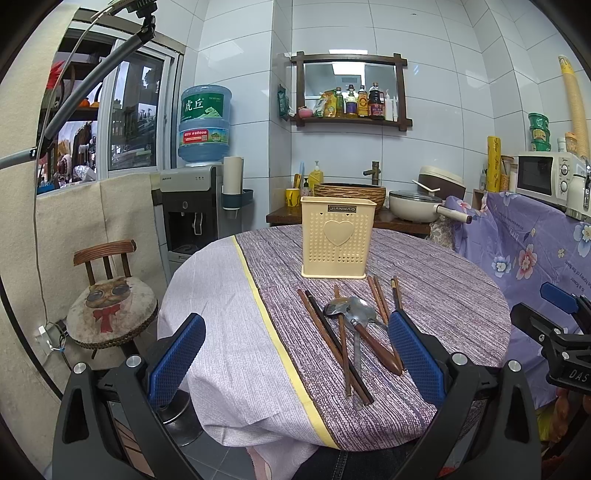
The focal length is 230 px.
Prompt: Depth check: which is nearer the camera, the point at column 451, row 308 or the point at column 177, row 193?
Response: The point at column 451, row 308 is nearer the lens.

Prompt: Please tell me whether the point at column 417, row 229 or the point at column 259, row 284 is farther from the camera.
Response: the point at column 417, row 229

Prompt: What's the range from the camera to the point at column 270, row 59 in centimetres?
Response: Maybe 87.6 cm.

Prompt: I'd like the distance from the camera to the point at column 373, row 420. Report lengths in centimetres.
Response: About 15.9 cm.

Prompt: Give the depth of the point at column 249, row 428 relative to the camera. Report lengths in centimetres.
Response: 18.7 cm.

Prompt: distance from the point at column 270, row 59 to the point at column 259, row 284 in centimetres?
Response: Just about 115.0 cm.

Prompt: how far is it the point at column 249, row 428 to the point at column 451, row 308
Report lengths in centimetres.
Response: My estimate is 36.9 cm.

